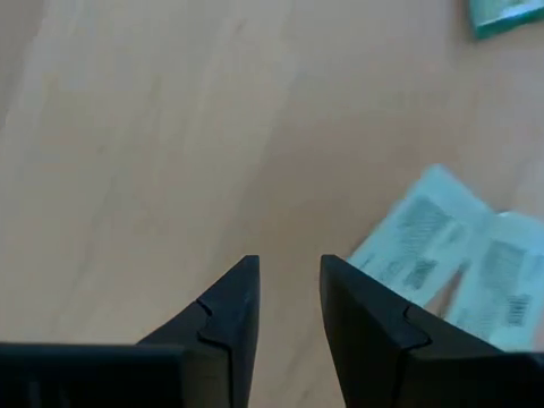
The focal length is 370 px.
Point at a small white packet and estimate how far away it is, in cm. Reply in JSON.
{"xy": [411, 255], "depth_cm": 13.9}
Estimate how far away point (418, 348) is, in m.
0.055
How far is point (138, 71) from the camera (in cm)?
13.3
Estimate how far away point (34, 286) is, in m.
0.141
